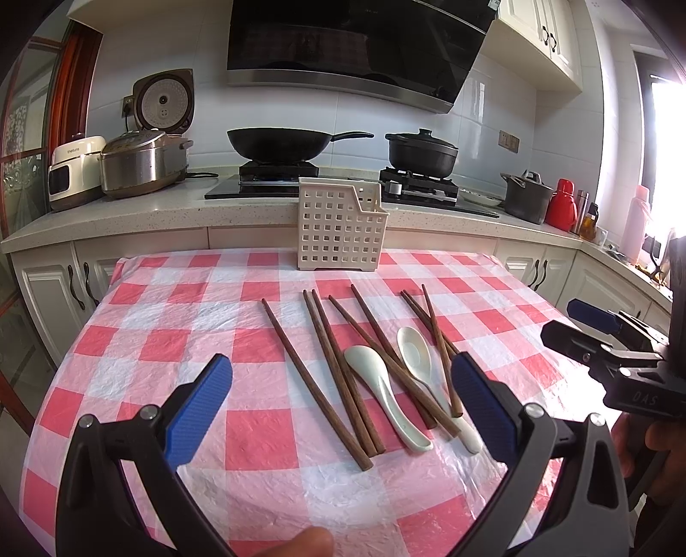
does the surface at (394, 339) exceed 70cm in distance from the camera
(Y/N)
N

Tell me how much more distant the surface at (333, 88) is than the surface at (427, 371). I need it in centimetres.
55.8cm

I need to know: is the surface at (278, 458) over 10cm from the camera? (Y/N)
Y

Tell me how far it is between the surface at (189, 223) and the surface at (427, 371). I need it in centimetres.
46.3cm

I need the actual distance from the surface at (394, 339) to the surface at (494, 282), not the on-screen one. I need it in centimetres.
31.6cm

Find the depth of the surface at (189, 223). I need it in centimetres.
43.0cm

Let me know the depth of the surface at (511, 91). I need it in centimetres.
96.4cm

